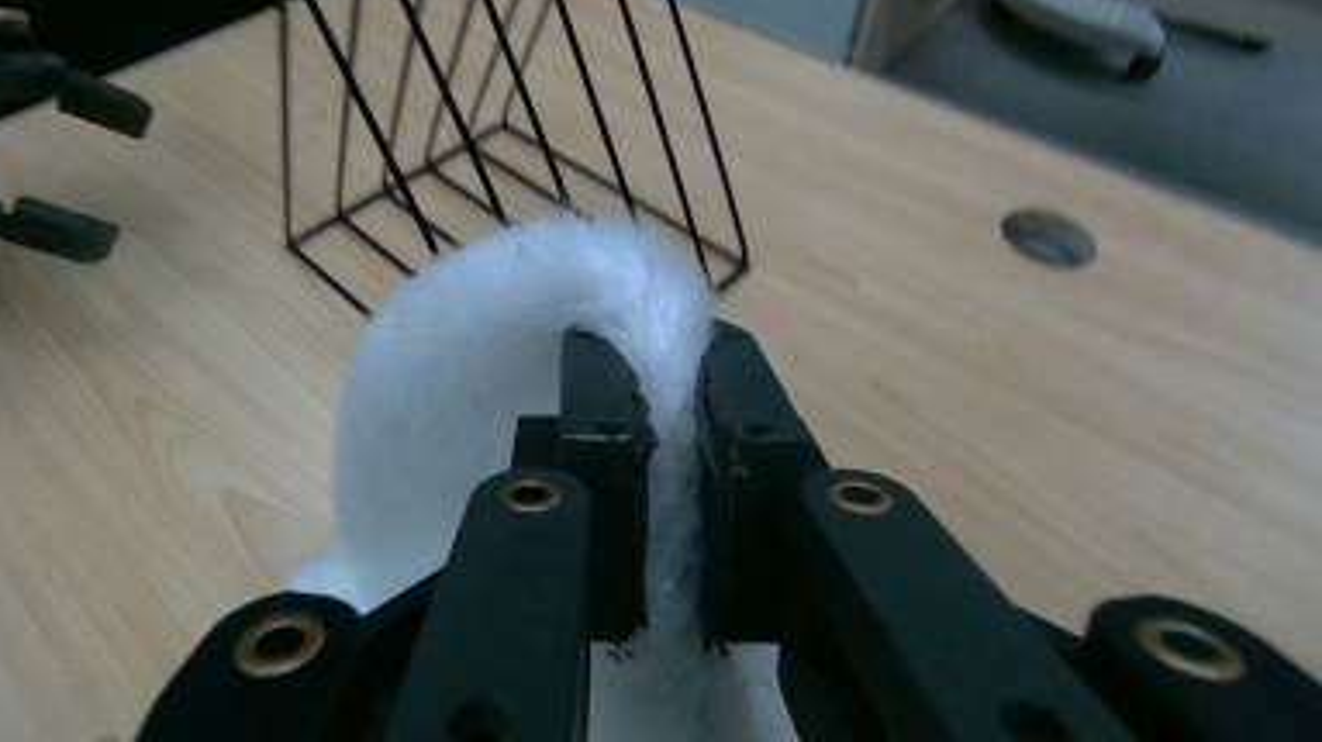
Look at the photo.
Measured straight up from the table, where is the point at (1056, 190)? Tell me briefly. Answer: Relative to the table, the height of the point at (1056, 190) is 0.0 cm.
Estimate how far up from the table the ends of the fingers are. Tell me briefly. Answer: The fingertips are 18.8 cm off the table.
